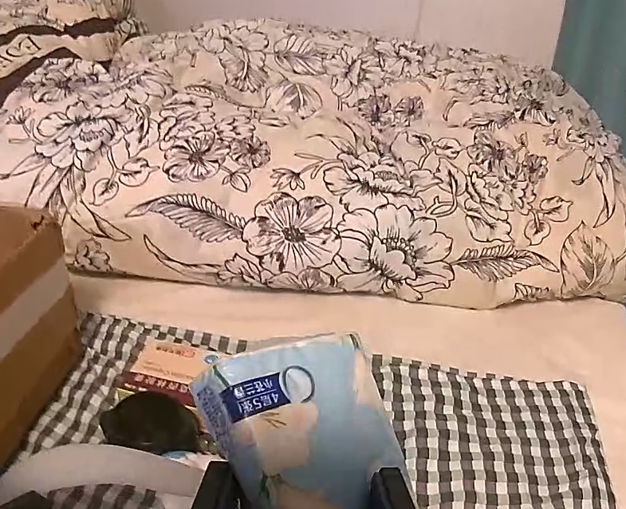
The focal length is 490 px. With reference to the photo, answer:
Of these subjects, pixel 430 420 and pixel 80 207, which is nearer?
pixel 430 420

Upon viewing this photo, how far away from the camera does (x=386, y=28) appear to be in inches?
42.88

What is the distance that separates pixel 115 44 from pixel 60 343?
730mm

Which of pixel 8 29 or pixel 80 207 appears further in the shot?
pixel 8 29

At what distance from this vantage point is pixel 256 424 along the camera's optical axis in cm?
10.9

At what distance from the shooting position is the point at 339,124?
629mm

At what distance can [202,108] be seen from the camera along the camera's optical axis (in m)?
0.58

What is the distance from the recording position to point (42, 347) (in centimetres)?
36.2

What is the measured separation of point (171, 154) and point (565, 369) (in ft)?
1.63

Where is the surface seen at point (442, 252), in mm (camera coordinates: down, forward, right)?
(-5, 534, 142)

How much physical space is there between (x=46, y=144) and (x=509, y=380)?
0.58 metres

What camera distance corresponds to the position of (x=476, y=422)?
1.285 ft

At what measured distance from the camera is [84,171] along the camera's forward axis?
1.759ft

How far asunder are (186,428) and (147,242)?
0.851ft

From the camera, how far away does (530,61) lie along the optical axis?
1.05 meters

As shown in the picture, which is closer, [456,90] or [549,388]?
[549,388]

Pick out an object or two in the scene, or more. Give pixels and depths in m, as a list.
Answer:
- checked cloth (504, 454): 0.359 m
- bunched floral duvet (305, 167): 0.558 m
- bed (464, 327): 0.531 m

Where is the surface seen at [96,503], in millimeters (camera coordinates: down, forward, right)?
(177, 305, -162)
